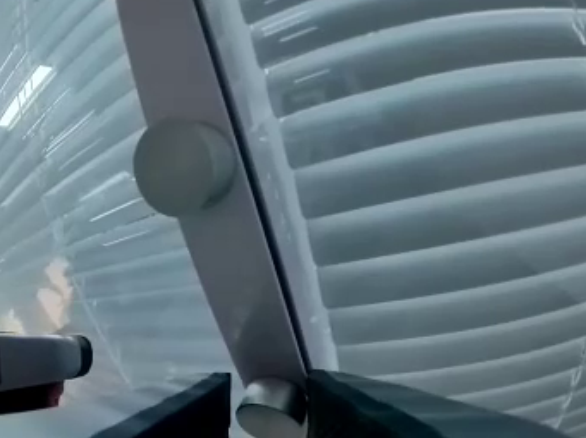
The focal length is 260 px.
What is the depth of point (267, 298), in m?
0.09
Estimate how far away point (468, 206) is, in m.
0.08
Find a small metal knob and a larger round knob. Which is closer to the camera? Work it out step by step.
Small metal knob: at (265, 411), depth ≈ 9.3 cm
Larger round knob: at (184, 164), depth ≈ 7.2 cm
Depths: 7.2 < 9.3
Closer to the camera: larger round knob
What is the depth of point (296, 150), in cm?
8.9
